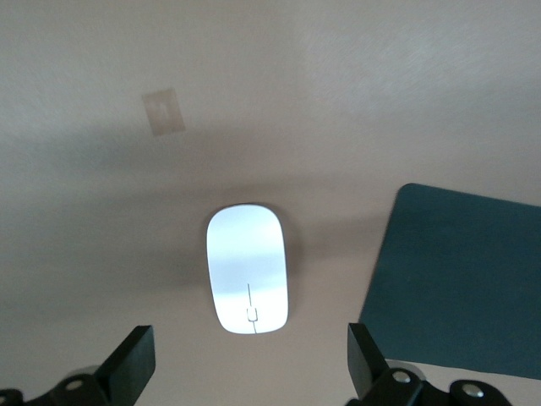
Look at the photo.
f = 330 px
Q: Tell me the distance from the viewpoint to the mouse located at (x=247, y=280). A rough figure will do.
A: ~0.25 metres
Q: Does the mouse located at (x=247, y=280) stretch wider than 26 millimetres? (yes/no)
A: yes
